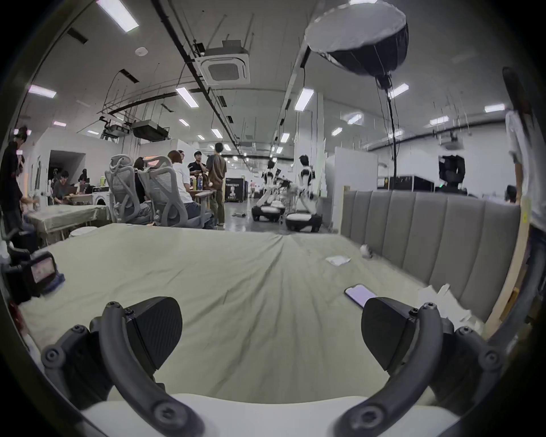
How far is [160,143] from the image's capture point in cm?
543.0

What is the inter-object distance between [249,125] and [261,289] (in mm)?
7928

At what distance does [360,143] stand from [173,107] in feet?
28.382

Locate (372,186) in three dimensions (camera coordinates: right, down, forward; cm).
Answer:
(207.7, -67.4, 293.6)

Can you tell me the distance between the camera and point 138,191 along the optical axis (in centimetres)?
142.7

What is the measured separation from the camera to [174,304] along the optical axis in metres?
0.079

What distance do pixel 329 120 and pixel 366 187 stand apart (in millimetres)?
4573

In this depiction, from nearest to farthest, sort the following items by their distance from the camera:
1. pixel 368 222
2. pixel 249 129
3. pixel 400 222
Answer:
pixel 400 222 → pixel 368 222 → pixel 249 129

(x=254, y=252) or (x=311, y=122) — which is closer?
(x=254, y=252)

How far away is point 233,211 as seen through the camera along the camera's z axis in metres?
5.029

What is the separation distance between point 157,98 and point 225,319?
6.235 meters

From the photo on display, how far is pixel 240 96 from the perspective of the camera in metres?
5.265

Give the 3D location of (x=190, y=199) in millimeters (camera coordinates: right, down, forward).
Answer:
(-840, -199, 1515)

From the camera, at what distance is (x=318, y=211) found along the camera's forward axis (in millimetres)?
3731

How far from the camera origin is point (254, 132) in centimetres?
713.9

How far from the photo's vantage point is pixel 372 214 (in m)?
0.790

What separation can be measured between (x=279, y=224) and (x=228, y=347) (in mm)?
3420

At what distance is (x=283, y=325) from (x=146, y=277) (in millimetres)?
459

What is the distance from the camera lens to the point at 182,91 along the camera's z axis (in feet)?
9.475

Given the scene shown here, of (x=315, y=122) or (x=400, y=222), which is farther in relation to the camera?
(x=315, y=122)

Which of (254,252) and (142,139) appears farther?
(142,139)

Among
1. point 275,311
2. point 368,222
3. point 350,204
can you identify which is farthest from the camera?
point 350,204

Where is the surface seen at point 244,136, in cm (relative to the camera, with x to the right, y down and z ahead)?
(-143.3, -407.3, 734.6)
